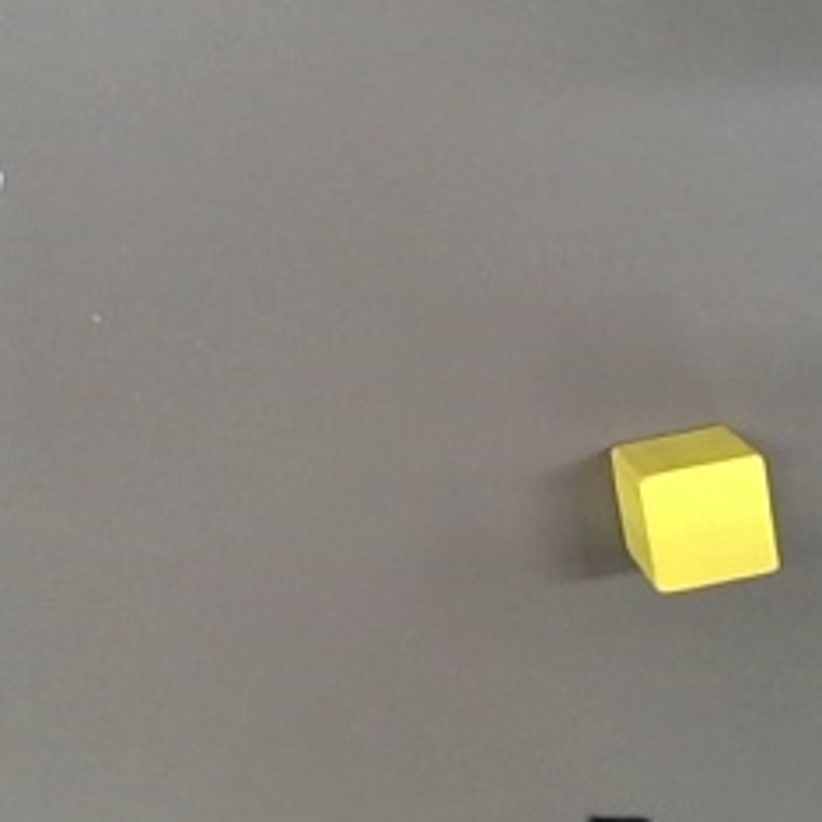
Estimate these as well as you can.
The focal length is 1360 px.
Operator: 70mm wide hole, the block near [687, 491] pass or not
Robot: Yes
